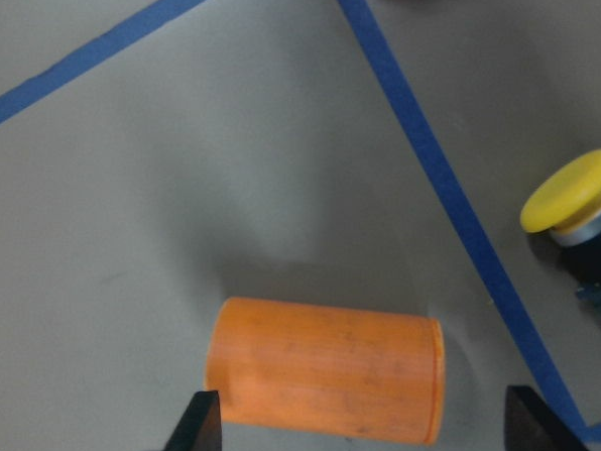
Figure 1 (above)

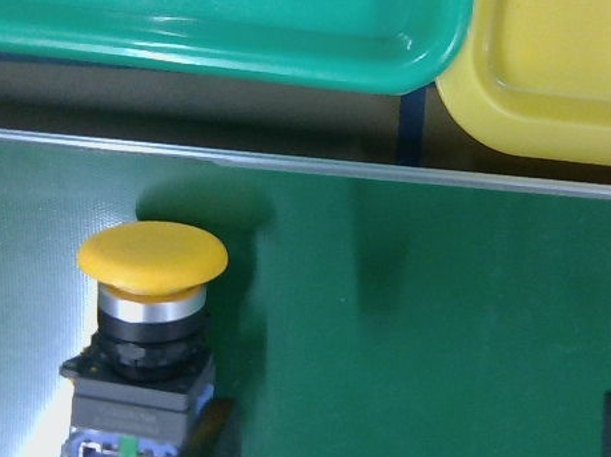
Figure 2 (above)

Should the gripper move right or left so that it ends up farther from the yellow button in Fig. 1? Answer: Left.
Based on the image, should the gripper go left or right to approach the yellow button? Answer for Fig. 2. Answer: Left.
